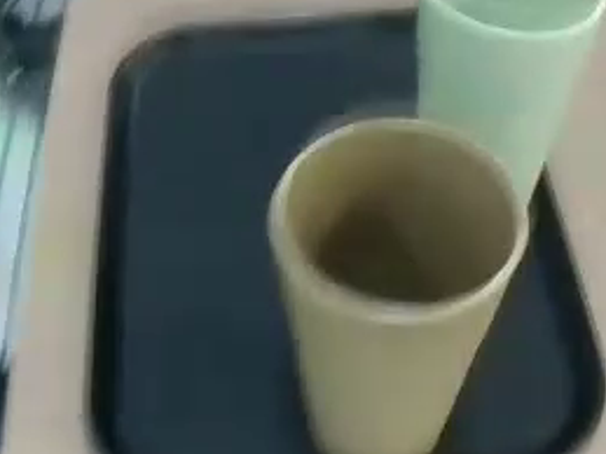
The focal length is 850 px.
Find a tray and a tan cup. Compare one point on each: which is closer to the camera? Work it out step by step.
Tray: pixel (195, 401), depth: about 42.3 cm
Tan cup: pixel (396, 221), depth: about 34.2 cm
Compare the depths: 34.2 < 42.3
Closer to the camera: tan cup
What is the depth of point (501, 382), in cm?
42.3
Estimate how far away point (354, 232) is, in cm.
34.4
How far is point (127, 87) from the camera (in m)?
0.537
